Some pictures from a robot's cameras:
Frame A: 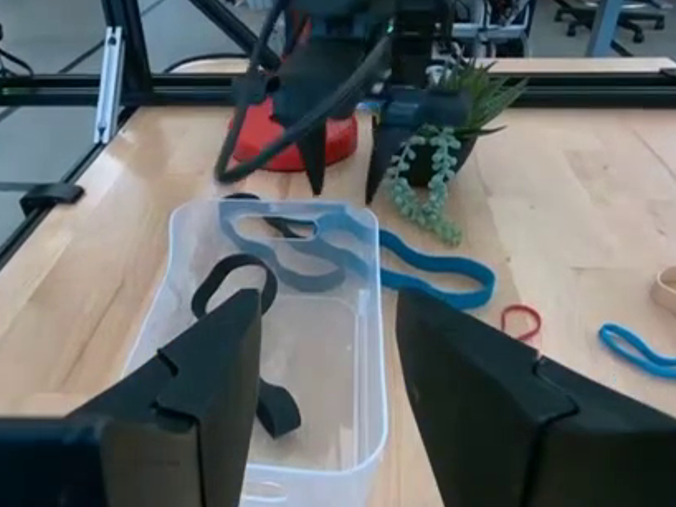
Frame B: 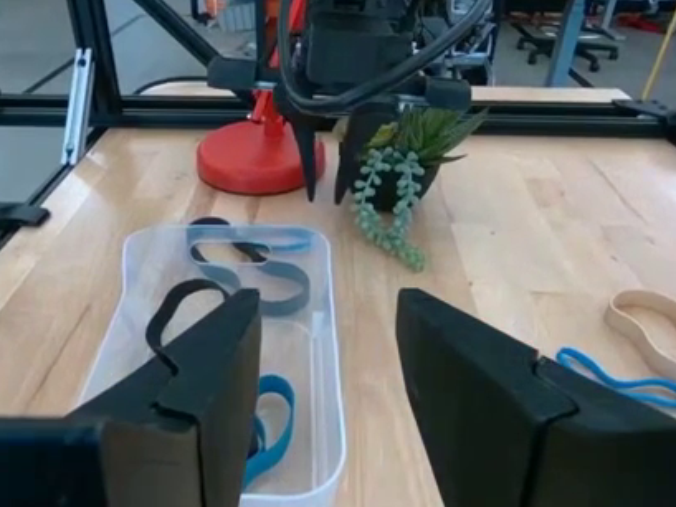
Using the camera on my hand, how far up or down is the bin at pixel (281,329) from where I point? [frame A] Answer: 15.0 cm down.
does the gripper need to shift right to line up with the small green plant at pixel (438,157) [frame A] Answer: Yep.
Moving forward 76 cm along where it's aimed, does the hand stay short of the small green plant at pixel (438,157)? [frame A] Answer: Nope.
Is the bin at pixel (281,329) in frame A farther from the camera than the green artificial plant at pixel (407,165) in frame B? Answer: Nope.
